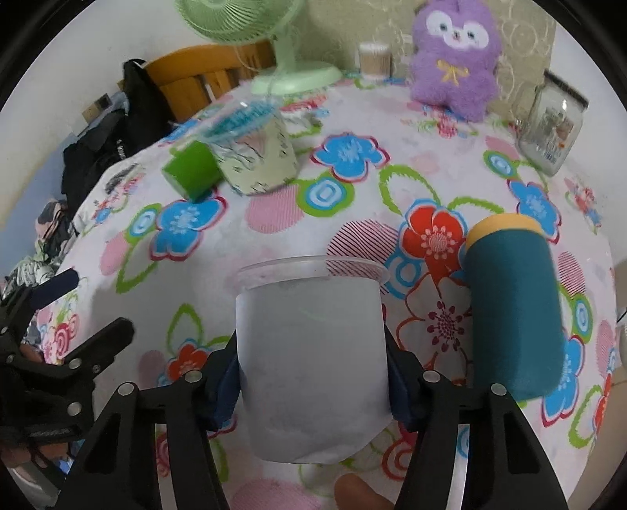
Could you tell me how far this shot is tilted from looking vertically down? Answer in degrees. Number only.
31
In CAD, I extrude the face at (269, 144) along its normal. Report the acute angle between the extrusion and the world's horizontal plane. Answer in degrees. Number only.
2
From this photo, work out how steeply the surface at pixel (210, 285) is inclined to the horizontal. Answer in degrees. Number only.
0
